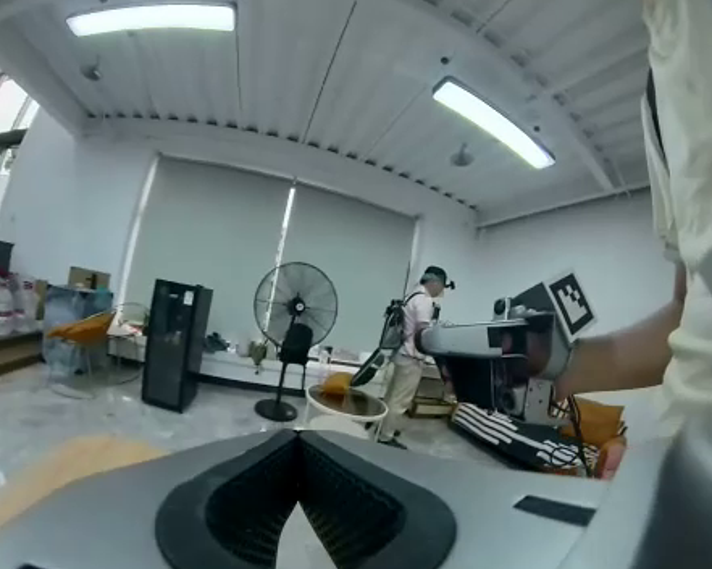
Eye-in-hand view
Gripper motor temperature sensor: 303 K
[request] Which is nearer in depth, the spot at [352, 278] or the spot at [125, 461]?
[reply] the spot at [125, 461]
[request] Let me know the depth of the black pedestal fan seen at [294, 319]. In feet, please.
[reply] ~7.6 feet
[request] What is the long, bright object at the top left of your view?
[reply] A ceiling light
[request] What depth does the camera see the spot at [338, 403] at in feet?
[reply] ~5.5 feet
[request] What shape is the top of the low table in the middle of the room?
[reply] The tabletop is round.
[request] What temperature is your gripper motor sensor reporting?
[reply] My gripper motor temperature sensor reads 303 K.
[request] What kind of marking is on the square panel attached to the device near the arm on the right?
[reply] It has a blocky black-and-white pattern, like a fiducial marker.
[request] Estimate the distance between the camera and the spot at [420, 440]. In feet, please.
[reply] ~7.6 feet
